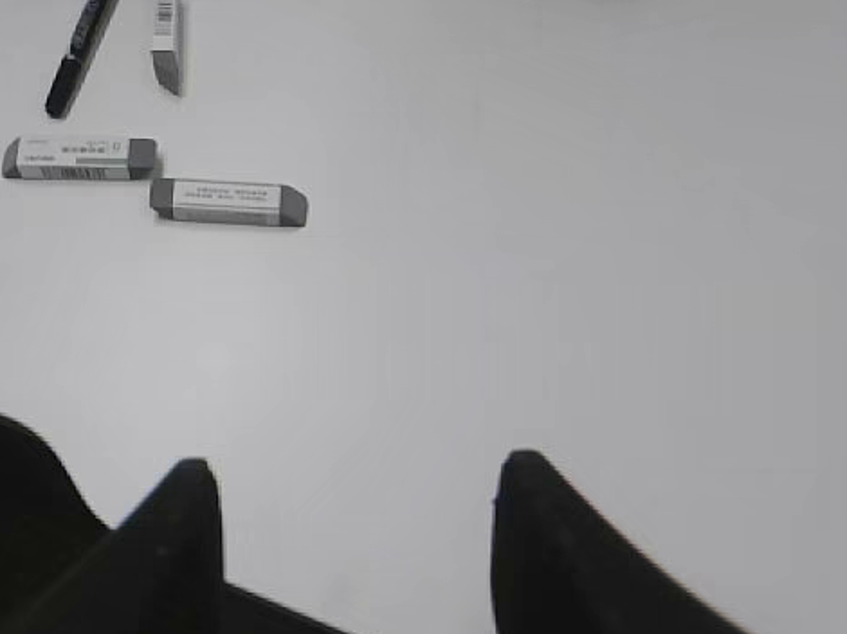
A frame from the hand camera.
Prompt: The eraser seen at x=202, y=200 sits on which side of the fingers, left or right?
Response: Left

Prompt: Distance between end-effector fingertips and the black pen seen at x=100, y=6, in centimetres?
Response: 35.9 cm

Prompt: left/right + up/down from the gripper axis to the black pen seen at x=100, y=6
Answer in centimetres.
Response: 11.4 cm left, 4.3 cm up

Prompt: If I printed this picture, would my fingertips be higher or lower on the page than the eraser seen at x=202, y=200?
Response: Lower

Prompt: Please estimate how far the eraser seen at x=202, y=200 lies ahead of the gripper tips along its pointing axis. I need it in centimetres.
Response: 25.7 cm

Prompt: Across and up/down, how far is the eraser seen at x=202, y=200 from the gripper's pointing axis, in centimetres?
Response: 6.2 cm left, 2.6 cm down

